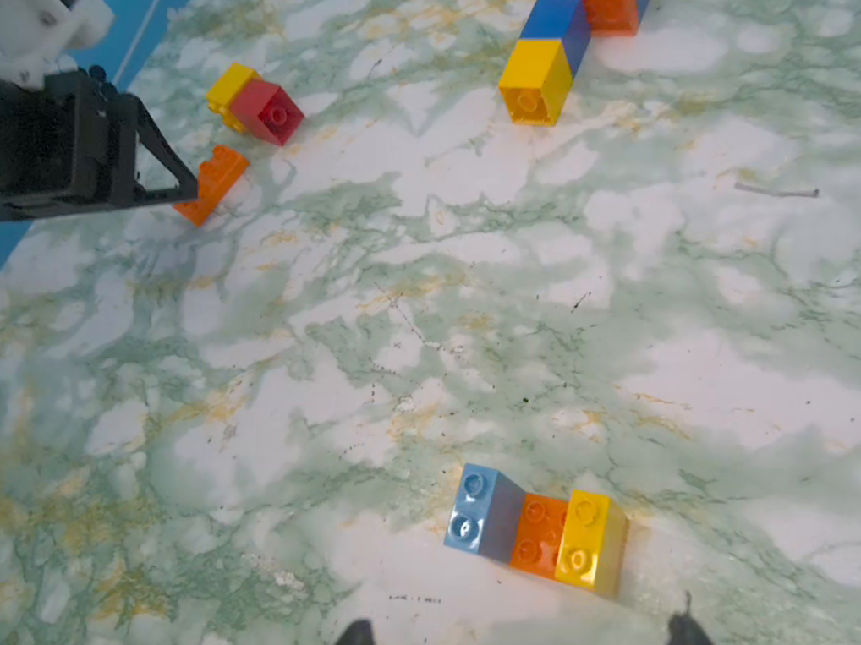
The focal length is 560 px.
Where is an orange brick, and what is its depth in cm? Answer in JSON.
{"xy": [543, 517], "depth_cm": 24.9}
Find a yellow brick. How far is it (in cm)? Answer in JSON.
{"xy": [537, 77], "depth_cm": 35.4}
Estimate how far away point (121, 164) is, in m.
0.34
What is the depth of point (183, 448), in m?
0.36
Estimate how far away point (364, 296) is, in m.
0.36
